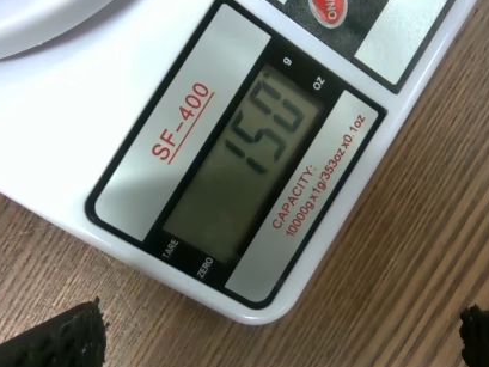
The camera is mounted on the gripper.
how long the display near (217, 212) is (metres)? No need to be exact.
Around 0.05 metres, longest side.

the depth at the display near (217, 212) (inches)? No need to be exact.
4 inches from the camera.

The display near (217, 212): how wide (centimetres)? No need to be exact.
Roughly 2 centimetres.

